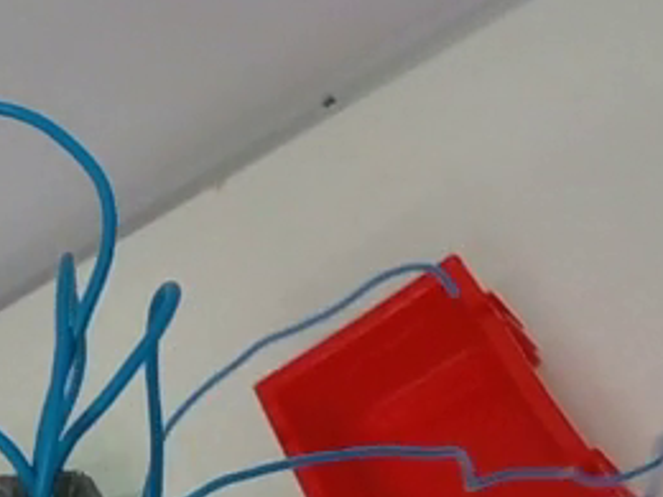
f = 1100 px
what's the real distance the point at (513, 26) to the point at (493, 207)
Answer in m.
0.114 meters
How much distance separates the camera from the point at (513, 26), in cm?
69.3 centimeters
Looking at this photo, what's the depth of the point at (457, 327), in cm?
58.3 centimeters
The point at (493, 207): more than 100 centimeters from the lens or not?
No
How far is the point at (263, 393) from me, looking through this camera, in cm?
56.5 centimeters
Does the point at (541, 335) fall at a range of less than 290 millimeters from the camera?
No
